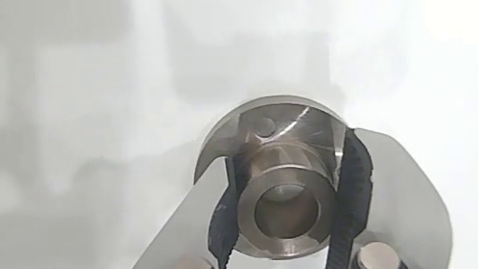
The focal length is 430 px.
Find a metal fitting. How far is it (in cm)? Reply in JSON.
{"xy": [283, 144], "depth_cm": 12.4}
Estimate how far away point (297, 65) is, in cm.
12.9
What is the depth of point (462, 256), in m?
0.166
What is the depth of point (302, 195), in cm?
11.9
